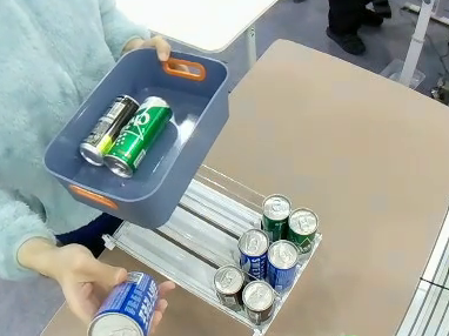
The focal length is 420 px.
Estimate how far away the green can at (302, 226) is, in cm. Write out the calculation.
Real size: about 7.9 cm
Edges: (300, 251), (305, 208)
Apparent size = sqrt((305 - 300)^2 + (251 - 208)^2) = 43 px
Distance = focal length * real size / apparent size = 420 * 7.9 / 43 = 77.2 cm
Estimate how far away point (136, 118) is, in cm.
64.1
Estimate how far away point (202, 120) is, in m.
0.598
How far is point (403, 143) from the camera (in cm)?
93.8
